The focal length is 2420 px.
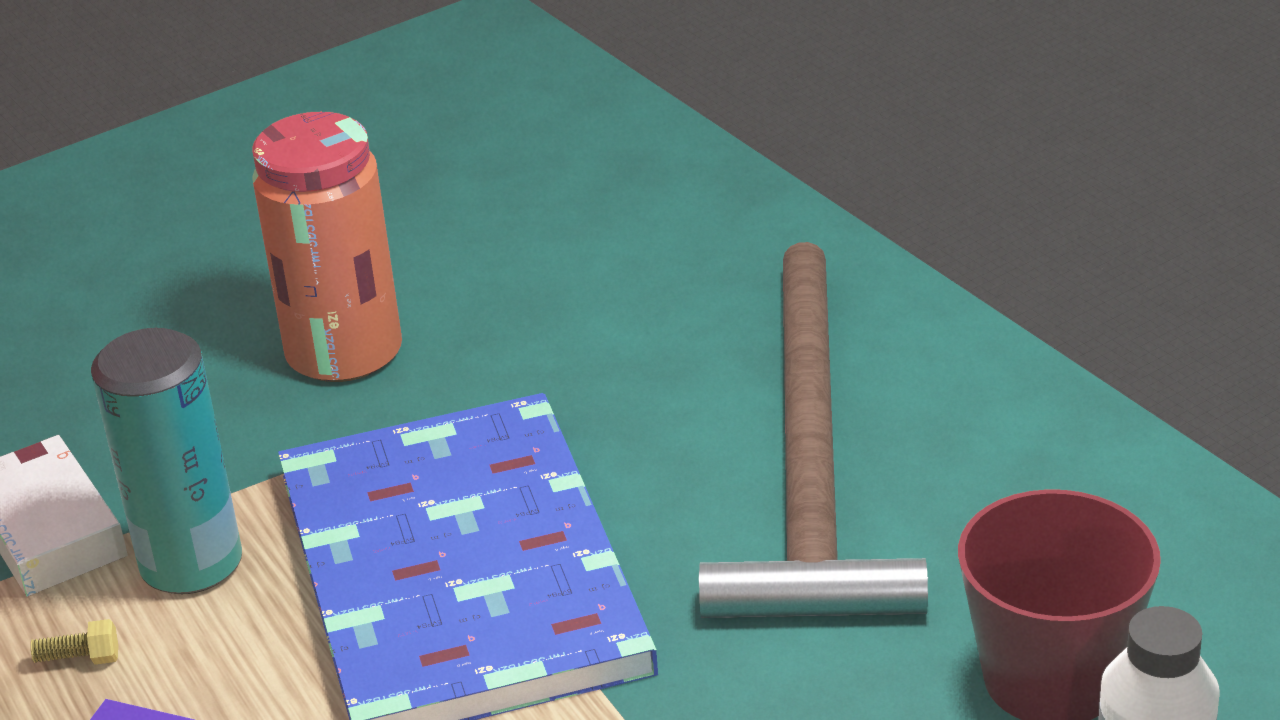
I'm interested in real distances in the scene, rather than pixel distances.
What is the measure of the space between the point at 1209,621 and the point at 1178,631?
167 mm

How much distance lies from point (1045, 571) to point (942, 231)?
6.145 ft

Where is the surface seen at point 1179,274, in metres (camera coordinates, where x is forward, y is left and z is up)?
(2.890, -0.643, 0.102)

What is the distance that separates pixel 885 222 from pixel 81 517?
6.187 ft

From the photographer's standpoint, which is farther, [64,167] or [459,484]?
[64,167]

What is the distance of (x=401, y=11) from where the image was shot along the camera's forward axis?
354.6cm

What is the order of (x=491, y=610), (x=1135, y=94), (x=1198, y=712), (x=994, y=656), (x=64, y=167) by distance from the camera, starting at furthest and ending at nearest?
(x=1135, y=94), (x=64, y=167), (x=491, y=610), (x=994, y=656), (x=1198, y=712)

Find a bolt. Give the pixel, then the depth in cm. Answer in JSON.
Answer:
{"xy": [79, 644], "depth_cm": 118.3}

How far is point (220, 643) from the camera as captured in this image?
3.926 ft

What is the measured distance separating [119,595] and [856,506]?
14.93 inches

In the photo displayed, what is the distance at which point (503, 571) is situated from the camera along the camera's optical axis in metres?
1.20

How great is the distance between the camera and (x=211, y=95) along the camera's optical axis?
1.64 m

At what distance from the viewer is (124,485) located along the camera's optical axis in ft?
3.91

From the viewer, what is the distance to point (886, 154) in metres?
3.15

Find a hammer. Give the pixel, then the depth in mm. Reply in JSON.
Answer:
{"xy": [810, 491], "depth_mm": 1224}

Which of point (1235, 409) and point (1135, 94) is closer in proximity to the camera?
point (1235, 409)

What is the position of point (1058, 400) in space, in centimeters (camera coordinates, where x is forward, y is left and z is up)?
(131.4, -22.7, -2.2)

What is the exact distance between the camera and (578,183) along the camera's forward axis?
1.52 metres

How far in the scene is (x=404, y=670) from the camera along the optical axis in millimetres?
1148
